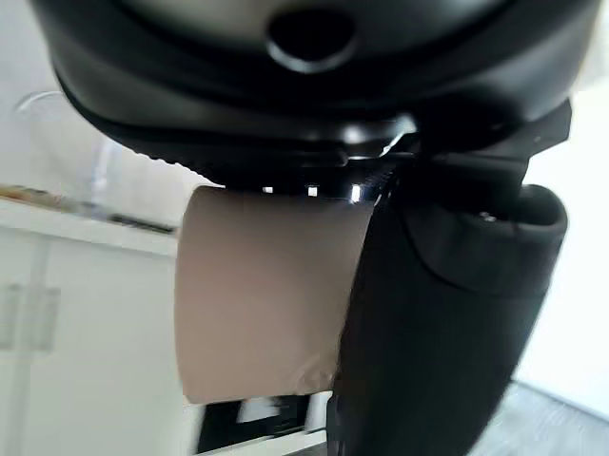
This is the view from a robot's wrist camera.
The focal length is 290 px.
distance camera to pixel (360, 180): 8.6 centimetres
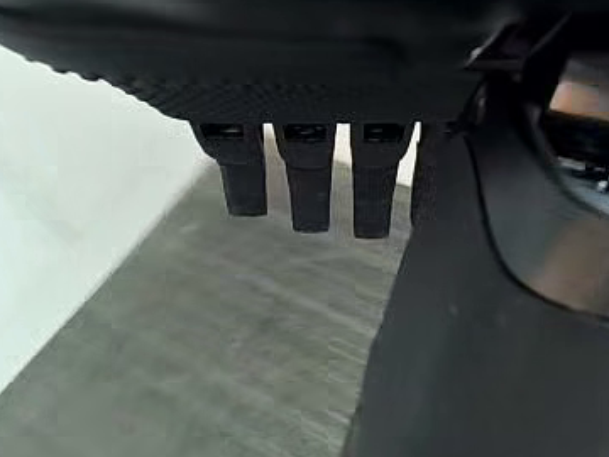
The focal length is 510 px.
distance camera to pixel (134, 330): 76.3 centimetres
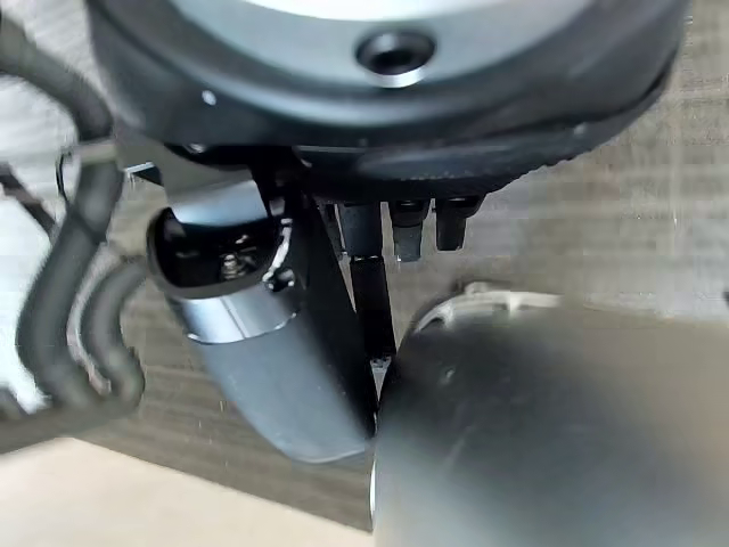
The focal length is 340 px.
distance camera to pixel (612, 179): 56.0 centimetres
